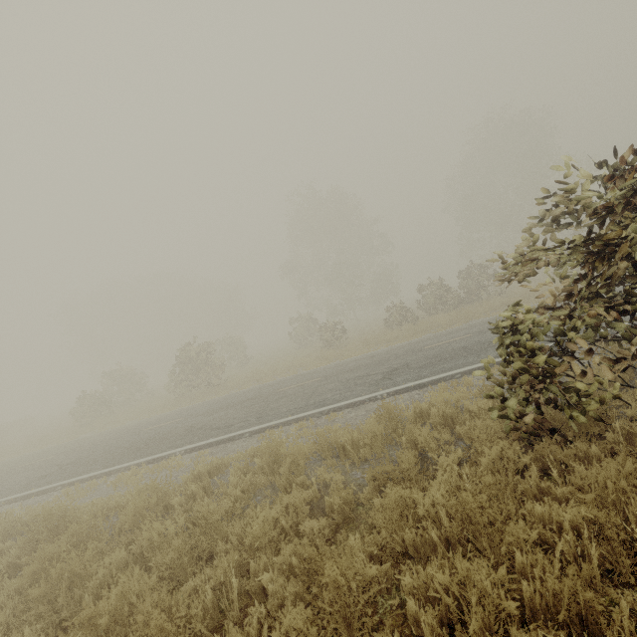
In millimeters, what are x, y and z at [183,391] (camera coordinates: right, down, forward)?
(-8495, 4608, 20062)

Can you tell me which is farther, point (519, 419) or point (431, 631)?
point (519, 419)

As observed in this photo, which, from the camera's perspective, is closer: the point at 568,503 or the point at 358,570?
the point at 358,570

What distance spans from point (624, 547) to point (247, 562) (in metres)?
3.91

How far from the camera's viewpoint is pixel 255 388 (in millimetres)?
15086

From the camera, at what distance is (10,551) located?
6012 mm

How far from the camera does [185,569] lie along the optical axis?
164 inches

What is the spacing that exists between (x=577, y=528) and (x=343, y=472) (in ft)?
10.5

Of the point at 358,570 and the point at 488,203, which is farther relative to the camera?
the point at 488,203

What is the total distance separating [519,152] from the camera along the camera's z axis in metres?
33.2

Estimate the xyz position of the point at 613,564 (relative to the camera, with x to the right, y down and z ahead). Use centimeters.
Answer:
(248, 207, 268)

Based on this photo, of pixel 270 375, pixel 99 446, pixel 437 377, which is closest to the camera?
pixel 437 377

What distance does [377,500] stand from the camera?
12.8 ft

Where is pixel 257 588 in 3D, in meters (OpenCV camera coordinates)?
(-0.67, 2.94, 3.47)

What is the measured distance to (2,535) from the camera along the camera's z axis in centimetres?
646

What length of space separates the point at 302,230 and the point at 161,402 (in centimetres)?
2639

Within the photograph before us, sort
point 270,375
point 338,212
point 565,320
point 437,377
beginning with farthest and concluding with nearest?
1. point 338,212
2. point 270,375
3. point 437,377
4. point 565,320

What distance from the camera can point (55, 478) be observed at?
10023mm

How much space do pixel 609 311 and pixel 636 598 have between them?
2780 millimetres

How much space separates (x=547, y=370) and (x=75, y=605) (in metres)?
6.37

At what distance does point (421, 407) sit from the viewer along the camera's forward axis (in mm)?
6234
